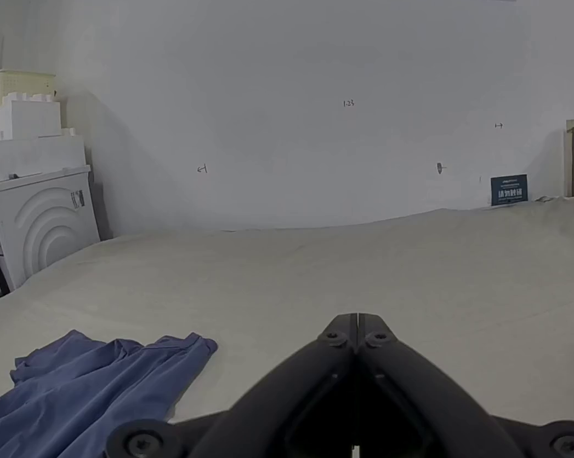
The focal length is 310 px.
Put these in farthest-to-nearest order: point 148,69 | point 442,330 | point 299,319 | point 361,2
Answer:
1. point 148,69
2. point 361,2
3. point 299,319
4. point 442,330

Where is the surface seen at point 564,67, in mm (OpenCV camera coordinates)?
(1154, -664, 810)

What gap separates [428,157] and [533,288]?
0.741 m

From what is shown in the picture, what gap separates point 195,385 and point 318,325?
0.765 feet

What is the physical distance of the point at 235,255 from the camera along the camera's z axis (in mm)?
952

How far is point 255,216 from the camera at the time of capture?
1300 mm

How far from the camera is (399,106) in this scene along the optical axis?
3.445ft

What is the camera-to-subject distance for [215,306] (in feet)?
2.140

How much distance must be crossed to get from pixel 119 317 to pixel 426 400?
713 millimetres

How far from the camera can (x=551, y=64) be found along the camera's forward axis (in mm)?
827

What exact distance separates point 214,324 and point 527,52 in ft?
4.716

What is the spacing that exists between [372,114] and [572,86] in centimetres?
93.2

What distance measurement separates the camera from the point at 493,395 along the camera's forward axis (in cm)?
29.5

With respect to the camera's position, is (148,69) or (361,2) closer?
(361,2)

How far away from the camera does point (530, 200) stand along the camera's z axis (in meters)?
1.019

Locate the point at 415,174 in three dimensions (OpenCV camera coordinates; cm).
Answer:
(49.0, -20.4, 110.9)

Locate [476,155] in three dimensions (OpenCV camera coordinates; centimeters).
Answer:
(73.3, -27.6, 103.1)

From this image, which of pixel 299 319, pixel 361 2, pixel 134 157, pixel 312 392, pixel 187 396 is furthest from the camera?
pixel 134 157

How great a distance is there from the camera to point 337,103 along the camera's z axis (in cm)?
110.0

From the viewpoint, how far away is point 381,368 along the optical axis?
0.079 meters

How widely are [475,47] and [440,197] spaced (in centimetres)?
63.6

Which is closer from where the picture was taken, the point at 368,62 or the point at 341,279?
the point at 341,279

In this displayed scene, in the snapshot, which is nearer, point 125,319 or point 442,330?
point 442,330
